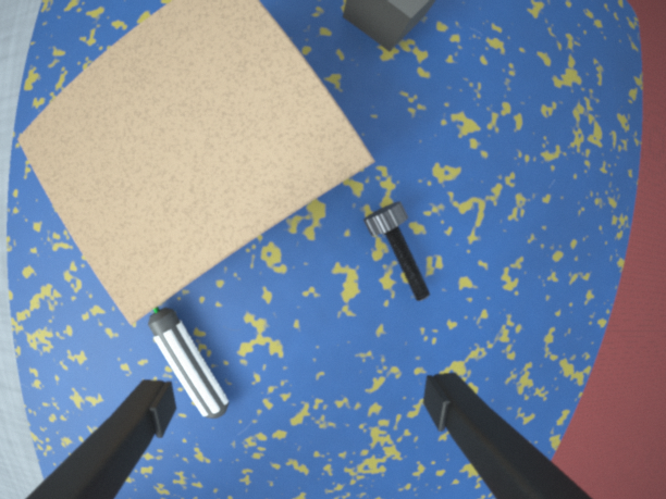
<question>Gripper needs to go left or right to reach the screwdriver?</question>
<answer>The screwdriver? left.</answer>
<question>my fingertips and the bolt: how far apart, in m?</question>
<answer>0.086 metres.</answer>
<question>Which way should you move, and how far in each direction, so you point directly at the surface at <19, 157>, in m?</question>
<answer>Move 0.161 metres to the left and 0.093 metres up to align with the surface at <19, 157>.</answer>
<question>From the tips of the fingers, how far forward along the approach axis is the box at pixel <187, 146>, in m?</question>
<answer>0.026 metres.</answer>
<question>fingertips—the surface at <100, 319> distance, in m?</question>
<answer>0.134 metres.</answer>
